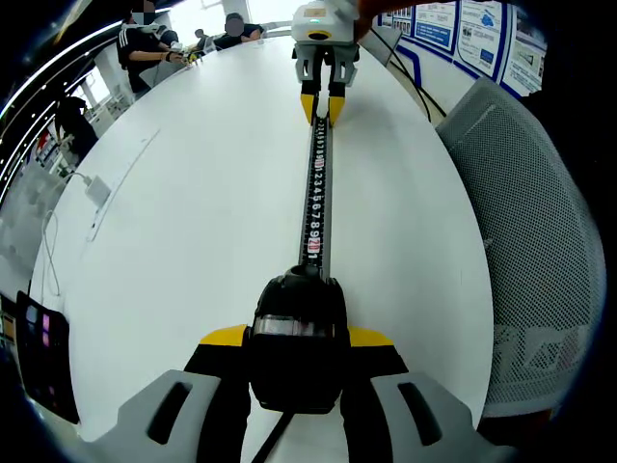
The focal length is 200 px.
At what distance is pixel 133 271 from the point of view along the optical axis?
0.18 metres

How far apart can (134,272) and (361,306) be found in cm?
25.8

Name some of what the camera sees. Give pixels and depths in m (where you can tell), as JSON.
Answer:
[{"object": "case", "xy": [299, 333]}, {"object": "blade", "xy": [315, 198], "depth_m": 0.209}]

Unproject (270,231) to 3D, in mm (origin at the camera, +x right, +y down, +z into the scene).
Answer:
(-32, -3, 200)

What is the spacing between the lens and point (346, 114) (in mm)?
294

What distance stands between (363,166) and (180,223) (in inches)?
9.17

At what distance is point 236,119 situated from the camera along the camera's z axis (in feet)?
1.03

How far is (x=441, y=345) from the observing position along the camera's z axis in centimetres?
13.8

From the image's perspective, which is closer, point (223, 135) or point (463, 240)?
point (463, 240)

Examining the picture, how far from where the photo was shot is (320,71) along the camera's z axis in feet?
0.73

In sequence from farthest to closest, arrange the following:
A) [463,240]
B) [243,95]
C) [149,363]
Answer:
[243,95]
[463,240]
[149,363]

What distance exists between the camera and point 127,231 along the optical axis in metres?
0.22

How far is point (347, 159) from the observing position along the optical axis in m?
0.24

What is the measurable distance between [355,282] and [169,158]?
0.35 meters

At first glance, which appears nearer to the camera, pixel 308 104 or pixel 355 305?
pixel 355 305

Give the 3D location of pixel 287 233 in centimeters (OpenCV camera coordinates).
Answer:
(-1.5, -0.1, 19.8)

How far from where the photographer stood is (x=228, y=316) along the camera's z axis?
0.16 m

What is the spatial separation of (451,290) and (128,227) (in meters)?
0.41
